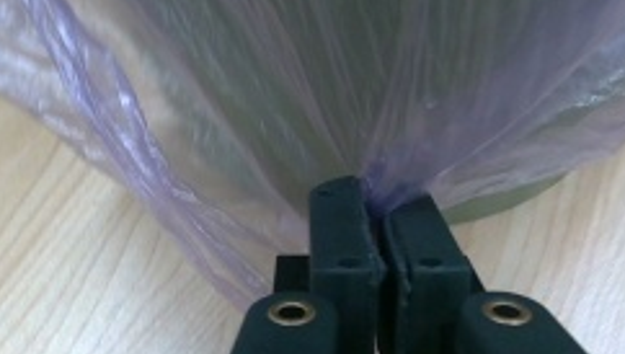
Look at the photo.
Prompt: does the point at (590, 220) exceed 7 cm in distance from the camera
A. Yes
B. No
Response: A

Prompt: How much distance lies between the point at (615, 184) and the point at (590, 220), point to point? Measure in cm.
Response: 1.6 cm

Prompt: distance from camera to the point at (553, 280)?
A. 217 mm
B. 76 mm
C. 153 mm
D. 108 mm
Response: C

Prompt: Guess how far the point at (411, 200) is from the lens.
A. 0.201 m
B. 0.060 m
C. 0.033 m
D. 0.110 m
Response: D

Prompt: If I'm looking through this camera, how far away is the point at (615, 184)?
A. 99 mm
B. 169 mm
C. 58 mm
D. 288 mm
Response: B

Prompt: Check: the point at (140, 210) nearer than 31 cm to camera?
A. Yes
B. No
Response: A

